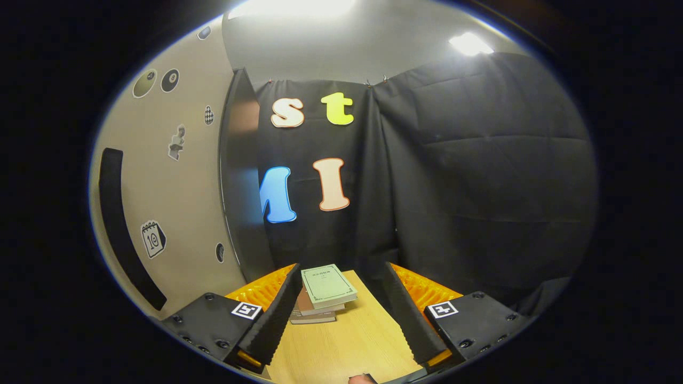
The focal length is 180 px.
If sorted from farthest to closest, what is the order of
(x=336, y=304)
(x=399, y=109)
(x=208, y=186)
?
(x=399, y=109) > (x=336, y=304) > (x=208, y=186)

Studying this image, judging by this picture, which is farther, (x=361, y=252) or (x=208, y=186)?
(x=361, y=252)

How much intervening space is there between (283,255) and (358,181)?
572 mm

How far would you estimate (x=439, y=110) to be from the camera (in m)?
0.545

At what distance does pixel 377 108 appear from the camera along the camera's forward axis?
809 mm

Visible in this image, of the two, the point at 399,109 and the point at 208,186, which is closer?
the point at 208,186

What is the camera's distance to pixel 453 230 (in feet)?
1.869

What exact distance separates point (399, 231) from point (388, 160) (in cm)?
39.8

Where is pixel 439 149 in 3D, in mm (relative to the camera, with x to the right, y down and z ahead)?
(398, -214, 584)

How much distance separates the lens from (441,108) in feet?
1.755

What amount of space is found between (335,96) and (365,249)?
972mm

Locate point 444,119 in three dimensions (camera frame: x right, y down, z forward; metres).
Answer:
(0.421, -0.358, 0.541)

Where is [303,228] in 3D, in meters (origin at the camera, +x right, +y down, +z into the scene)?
(-0.186, 0.176, 0.790)

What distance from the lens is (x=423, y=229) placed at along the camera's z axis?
26.60 inches

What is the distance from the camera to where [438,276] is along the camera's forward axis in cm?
60.4

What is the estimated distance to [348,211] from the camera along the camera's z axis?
0.844 metres

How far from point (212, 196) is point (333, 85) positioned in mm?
943

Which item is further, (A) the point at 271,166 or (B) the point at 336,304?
(A) the point at 271,166

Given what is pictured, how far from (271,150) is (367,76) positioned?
0.828 m

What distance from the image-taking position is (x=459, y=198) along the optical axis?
0.547m

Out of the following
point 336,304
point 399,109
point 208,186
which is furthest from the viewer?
point 399,109

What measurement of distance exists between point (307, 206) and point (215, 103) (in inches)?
25.12

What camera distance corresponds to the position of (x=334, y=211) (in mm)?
827
